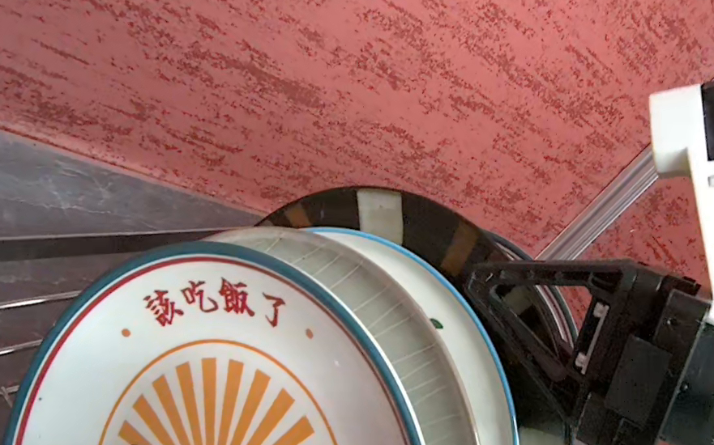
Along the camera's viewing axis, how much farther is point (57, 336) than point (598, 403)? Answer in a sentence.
The difference in camera distance, point (57, 336) minus point (598, 403), is 62 mm.
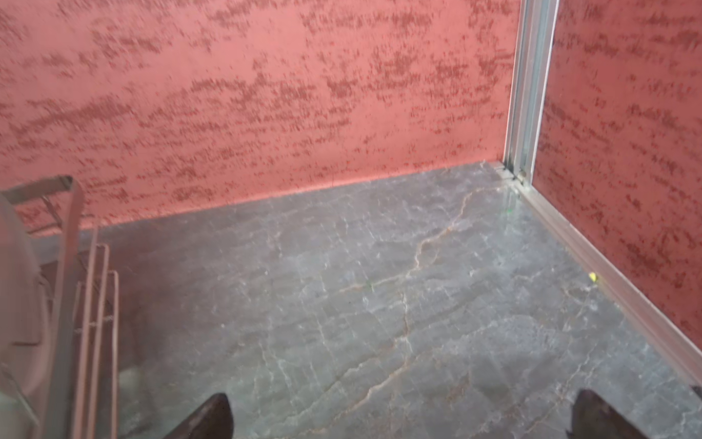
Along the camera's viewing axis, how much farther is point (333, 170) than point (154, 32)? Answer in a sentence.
The difference in camera distance, point (333, 170) minus point (154, 32), is 104 mm.
